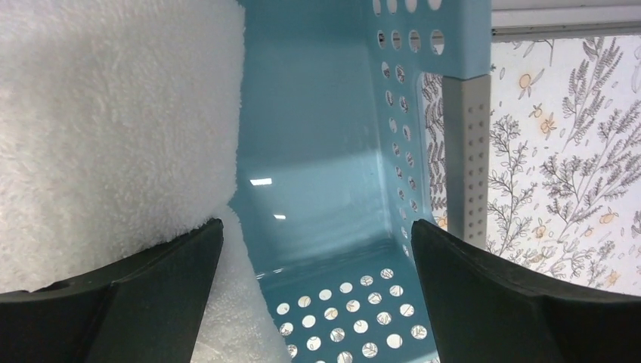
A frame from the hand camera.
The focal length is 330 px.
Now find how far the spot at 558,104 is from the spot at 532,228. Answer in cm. roughly 10.4 centimetres
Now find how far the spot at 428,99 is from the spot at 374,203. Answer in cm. roughly 7.6 centimetres
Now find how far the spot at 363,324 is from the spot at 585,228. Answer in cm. roughly 22.7 centimetres
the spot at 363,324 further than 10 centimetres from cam yes
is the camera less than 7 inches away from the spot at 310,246 no
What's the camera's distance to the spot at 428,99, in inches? roughly 8.0 inches
